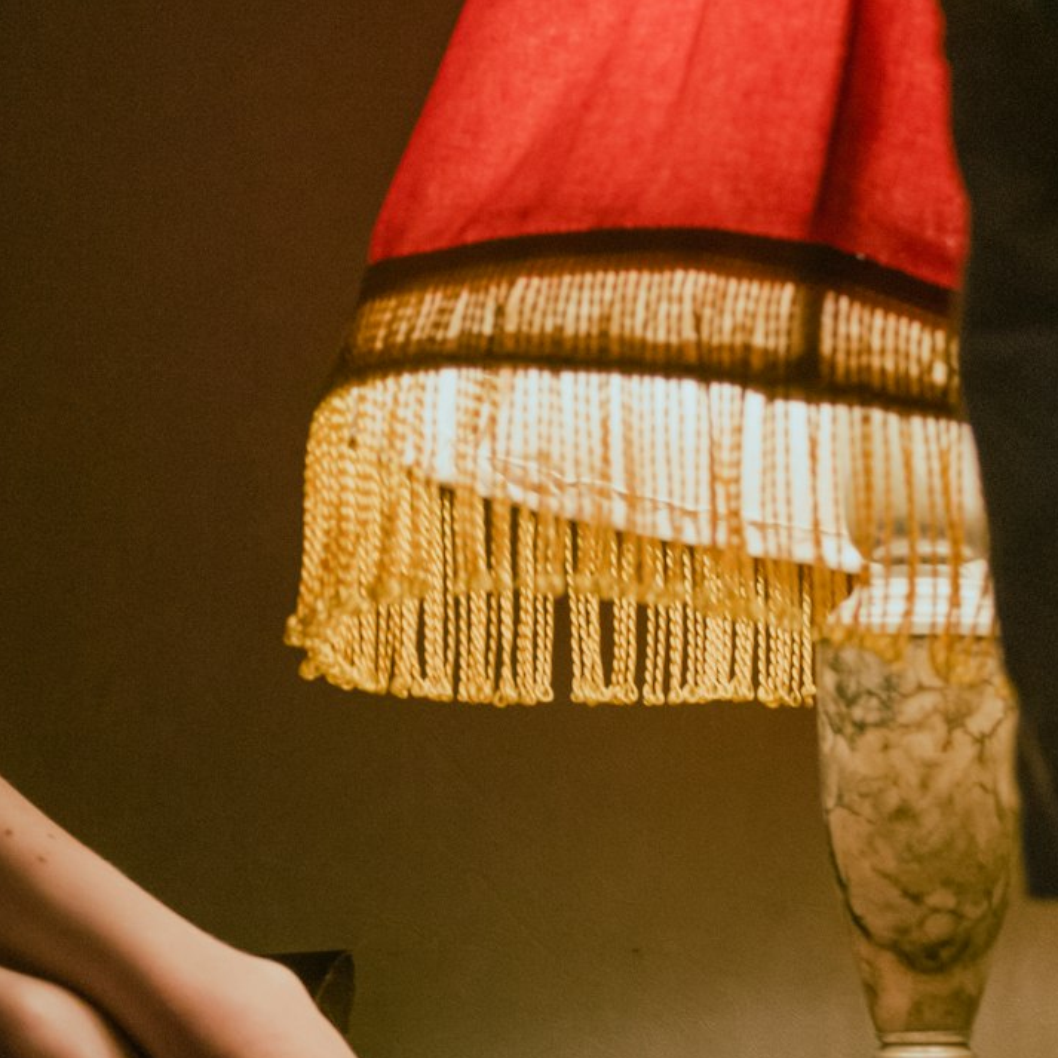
Q: camera to the table lamp at <699, 425> distance pls
No need to be exact.
A: Approximately 789 mm.
Q: How far is the gold fringe trim at <621, 536> from me, looking through this camera? No need to be exact.
A: Approximately 855 mm.
